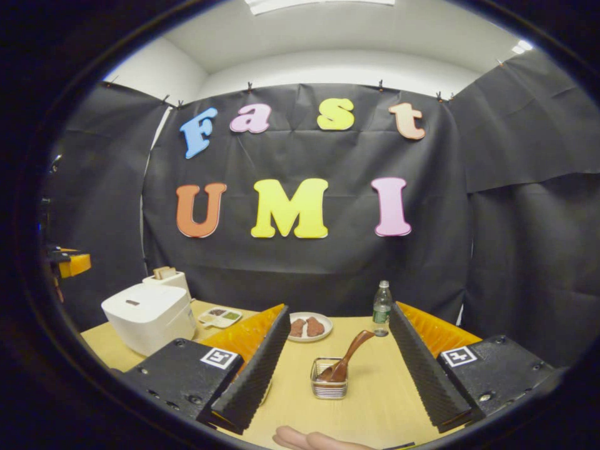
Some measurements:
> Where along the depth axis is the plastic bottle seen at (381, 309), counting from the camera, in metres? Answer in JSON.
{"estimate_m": 0.566}
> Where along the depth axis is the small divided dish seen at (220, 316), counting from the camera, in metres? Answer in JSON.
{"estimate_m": 0.701}
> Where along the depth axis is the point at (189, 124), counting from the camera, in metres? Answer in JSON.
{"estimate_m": 0.949}
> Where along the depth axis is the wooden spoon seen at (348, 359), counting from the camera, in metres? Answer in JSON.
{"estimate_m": 0.338}
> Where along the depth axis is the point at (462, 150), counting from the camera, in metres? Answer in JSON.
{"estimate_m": 0.773}
